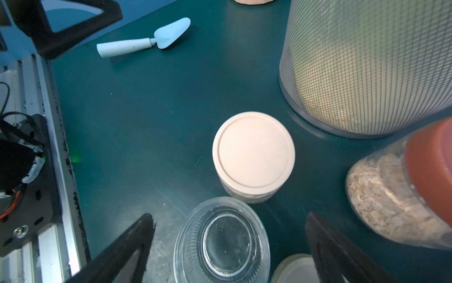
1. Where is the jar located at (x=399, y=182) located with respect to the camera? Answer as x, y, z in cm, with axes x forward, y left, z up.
(14.1, -15.4, -4.1)
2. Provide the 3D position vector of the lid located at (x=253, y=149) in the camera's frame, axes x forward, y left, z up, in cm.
(15.9, -2.7, -1.6)
